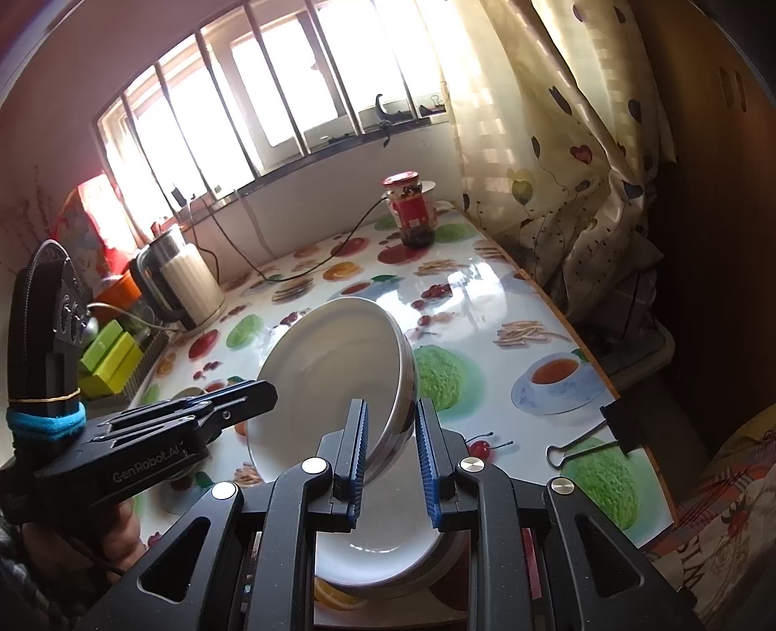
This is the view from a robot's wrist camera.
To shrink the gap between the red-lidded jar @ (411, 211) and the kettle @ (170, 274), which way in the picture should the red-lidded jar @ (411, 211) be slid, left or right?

left

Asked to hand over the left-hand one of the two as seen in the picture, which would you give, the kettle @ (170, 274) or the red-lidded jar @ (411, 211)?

the kettle

